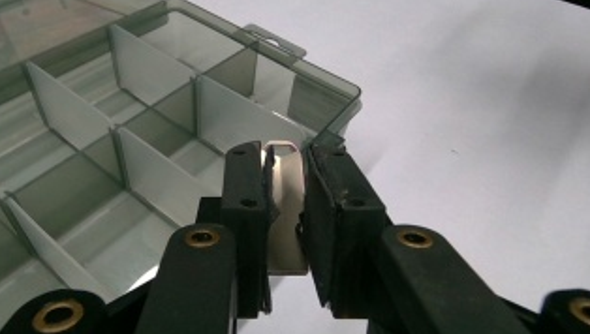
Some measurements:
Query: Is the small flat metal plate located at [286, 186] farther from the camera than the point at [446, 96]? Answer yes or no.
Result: No.
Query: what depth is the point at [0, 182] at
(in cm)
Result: 17.9 centimetres.
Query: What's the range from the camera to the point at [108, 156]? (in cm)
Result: 16.5 centimetres.
